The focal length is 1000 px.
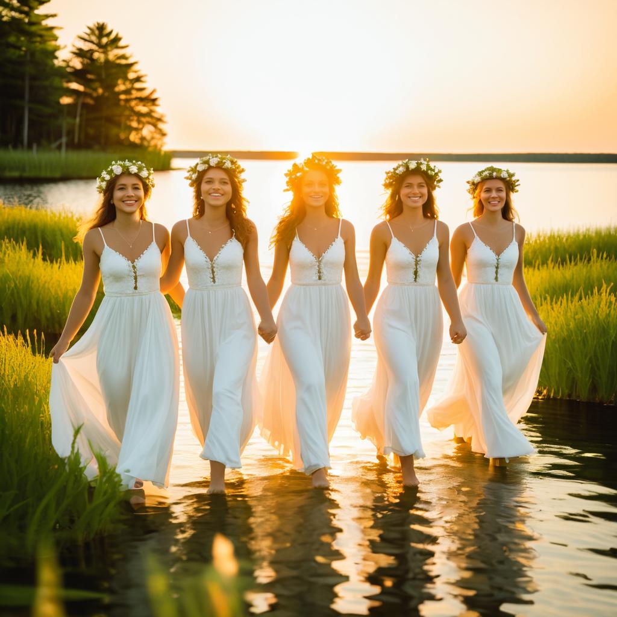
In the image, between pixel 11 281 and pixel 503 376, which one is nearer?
pixel 503 376

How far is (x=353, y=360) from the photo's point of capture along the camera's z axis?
42.9 ft

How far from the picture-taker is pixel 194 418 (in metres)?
7.57

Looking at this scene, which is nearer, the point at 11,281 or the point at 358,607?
the point at 358,607

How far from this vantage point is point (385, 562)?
5.81m

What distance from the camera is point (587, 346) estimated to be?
35.0 feet

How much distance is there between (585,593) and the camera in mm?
5414

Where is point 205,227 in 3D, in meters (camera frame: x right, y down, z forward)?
(-0.78, -0.61, 7.52)

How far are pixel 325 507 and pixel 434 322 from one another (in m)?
1.81

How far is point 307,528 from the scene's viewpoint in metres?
6.43

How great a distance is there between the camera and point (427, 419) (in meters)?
9.34

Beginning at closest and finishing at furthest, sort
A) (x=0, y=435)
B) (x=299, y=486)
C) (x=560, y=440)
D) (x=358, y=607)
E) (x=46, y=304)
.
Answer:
(x=358, y=607)
(x=0, y=435)
(x=299, y=486)
(x=560, y=440)
(x=46, y=304)

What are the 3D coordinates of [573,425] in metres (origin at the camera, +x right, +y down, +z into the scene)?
(2.60, 1.14, 9.77)

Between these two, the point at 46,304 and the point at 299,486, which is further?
the point at 46,304

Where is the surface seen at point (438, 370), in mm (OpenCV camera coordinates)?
(1609, 762, 12320)

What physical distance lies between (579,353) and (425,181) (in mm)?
3699

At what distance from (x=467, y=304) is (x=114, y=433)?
311 cm

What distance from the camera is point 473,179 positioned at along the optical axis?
869cm

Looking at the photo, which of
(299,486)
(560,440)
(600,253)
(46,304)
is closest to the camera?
(299,486)

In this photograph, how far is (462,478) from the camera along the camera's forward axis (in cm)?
771

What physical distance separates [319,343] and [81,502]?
2.33m

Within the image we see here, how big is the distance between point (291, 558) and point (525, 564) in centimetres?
136

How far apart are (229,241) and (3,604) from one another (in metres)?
5.35
